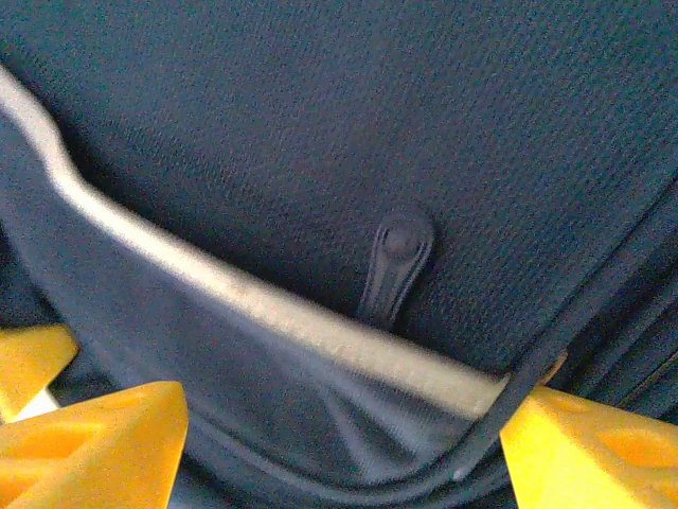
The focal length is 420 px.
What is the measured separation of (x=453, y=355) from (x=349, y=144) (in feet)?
0.171

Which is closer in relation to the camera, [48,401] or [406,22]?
[406,22]

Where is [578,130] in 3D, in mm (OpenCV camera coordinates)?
(45, -23, 77)

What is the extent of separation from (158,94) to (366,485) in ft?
0.394

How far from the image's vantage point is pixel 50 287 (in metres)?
0.153

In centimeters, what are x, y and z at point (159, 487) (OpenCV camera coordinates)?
(-3.5, 4.6, 8.1)

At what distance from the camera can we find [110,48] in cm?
12.3

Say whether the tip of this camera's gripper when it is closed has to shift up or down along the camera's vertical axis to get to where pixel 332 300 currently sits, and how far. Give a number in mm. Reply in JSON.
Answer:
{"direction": "up", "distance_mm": 23}

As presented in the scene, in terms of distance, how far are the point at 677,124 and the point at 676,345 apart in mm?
46

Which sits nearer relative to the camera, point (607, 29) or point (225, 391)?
point (607, 29)

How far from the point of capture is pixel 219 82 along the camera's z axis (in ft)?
0.356

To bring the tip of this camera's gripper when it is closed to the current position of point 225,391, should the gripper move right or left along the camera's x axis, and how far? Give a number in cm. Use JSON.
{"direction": "left", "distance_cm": 3.4}

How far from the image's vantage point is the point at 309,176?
10.0 cm

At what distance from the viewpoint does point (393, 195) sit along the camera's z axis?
9.2 centimetres

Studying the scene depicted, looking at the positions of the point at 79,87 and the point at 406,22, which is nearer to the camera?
the point at 406,22

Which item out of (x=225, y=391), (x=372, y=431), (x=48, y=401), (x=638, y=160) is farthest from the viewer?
(x=48, y=401)

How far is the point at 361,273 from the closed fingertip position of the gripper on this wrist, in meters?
0.030

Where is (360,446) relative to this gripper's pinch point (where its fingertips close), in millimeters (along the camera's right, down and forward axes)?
(5, 13, 8)

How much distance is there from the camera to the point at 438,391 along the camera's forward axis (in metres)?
0.083

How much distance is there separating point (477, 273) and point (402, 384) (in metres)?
0.028

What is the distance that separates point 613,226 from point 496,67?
0.124 feet

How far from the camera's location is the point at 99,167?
133mm

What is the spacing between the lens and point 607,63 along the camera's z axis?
74 mm

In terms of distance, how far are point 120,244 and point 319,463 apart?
0.087 meters

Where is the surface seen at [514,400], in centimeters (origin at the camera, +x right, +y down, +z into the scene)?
(3.6, 2.9, 8.2)

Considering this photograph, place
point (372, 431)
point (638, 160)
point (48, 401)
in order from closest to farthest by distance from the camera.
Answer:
point (638, 160) < point (372, 431) < point (48, 401)

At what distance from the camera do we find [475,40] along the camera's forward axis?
83 mm
